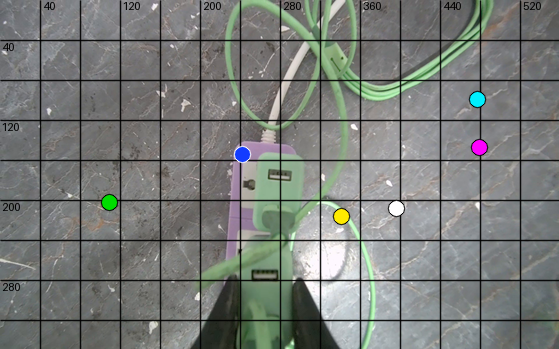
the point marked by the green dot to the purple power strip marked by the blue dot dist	14.1 cm
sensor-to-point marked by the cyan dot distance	17.1 cm
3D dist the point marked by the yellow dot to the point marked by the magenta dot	13.4 cm
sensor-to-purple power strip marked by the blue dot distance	15.0 cm
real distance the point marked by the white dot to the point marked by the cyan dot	11.3 cm
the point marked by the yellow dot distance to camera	17.8 cm
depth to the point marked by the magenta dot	17.2 cm
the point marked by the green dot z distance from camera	18.6 cm
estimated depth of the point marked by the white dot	17.5 cm
